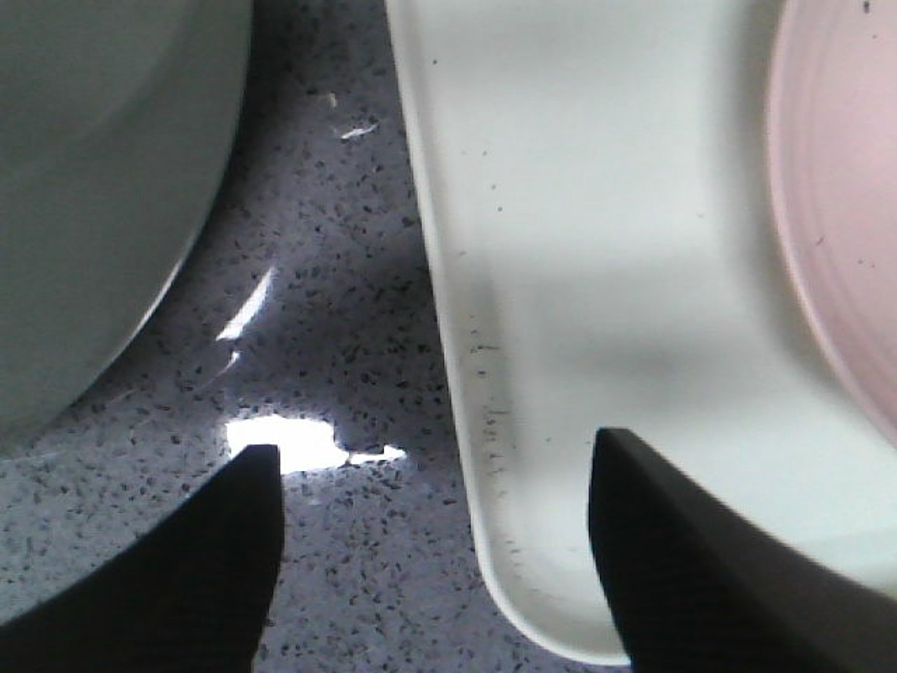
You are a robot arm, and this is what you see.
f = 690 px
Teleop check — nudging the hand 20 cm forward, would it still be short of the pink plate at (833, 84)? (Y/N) N
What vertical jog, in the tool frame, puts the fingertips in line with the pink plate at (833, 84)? up 5.9 cm
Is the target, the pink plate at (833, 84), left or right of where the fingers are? right
